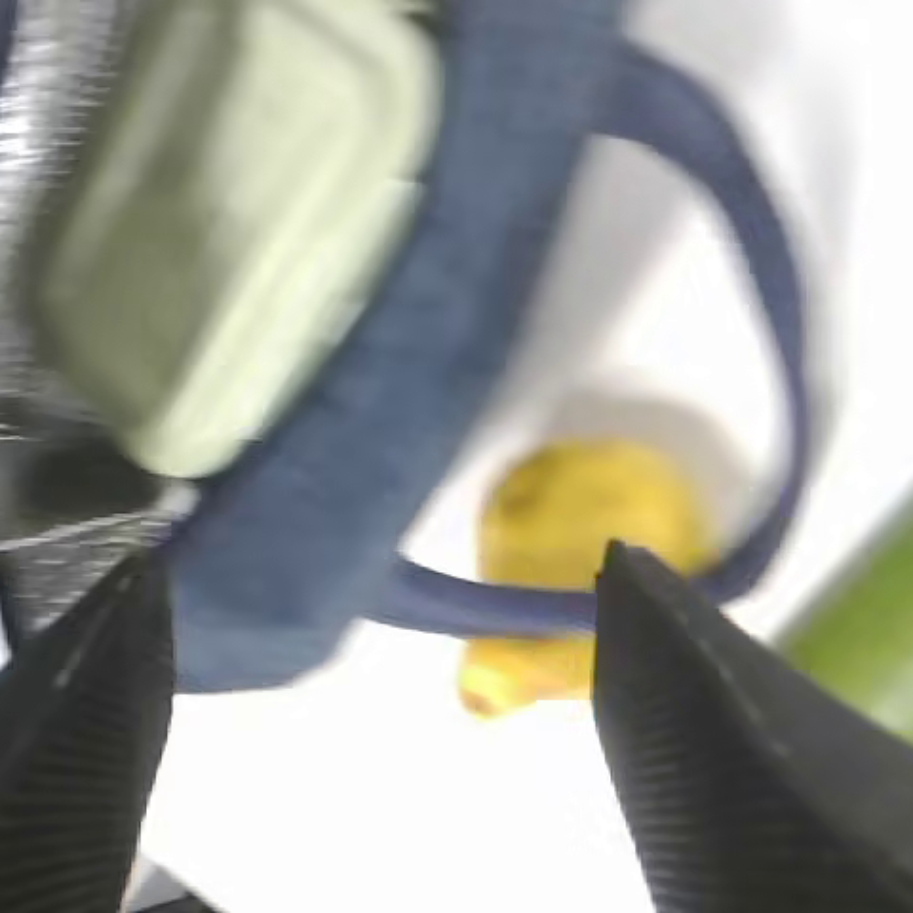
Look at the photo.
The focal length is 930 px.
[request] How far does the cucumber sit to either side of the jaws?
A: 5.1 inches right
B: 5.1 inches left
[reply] A
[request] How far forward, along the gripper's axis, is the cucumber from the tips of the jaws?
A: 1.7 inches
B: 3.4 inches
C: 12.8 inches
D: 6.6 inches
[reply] B
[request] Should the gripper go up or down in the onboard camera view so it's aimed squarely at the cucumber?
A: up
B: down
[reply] B
